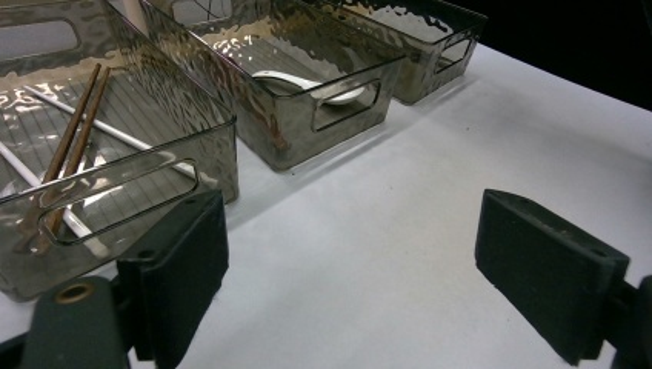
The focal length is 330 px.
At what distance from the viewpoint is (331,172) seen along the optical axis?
11.88 inches

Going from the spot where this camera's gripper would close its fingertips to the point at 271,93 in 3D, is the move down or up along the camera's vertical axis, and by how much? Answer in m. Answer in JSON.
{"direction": "up", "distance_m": 0.073}

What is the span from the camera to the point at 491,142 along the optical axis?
366mm

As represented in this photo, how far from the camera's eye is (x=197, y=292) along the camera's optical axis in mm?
76

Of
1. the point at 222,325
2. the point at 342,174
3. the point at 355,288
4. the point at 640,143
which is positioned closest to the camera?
the point at 222,325

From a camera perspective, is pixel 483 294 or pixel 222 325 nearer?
pixel 222 325

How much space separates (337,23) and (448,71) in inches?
6.12

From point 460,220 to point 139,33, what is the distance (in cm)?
32.5

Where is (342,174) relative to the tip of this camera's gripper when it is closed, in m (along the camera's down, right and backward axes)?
(-0.015, 0.005, -0.189)

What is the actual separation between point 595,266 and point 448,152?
29.6 centimetres

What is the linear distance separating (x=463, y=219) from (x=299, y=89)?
233 mm

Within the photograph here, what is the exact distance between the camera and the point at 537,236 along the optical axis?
0.074 metres

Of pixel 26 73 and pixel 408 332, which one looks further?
pixel 26 73

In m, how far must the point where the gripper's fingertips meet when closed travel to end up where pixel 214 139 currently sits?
0.132

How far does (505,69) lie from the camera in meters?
0.505

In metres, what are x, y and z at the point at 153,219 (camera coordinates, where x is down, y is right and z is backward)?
(0.023, -0.112, -0.216)

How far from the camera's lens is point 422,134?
0.361 m

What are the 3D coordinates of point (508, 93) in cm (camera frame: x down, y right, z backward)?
(-12.5, 25.2, -45.3)

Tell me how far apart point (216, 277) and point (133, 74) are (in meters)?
0.365

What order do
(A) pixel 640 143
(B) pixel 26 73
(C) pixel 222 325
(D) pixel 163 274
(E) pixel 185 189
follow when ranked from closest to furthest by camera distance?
1. (D) pixel 163 274
2. (C) pixel 222 325
3. (E) pixel 185 189
4. (B) pixel 26 73
5. (A) pixel 640 143

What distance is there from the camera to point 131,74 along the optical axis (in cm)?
36.9

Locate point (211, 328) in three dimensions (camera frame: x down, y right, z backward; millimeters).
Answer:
(85, -67, -196)

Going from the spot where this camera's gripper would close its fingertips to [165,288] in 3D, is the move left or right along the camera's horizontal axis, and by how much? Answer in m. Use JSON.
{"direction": "left", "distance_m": 0.041}

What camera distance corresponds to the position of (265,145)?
0.935ft

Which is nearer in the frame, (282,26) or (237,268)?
(237,268)

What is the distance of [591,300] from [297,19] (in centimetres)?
42.0

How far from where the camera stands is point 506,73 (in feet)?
1.640
